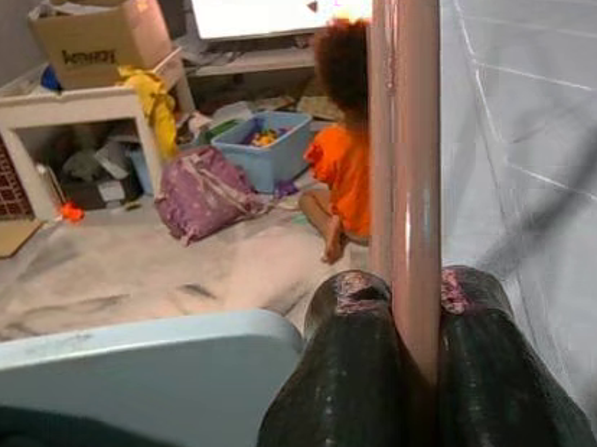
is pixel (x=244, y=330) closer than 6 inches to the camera nope
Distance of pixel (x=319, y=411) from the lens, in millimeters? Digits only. 61
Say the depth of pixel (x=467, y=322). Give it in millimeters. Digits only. 72
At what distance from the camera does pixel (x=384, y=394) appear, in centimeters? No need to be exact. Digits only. 6
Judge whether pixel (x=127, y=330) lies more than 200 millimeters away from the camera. yep
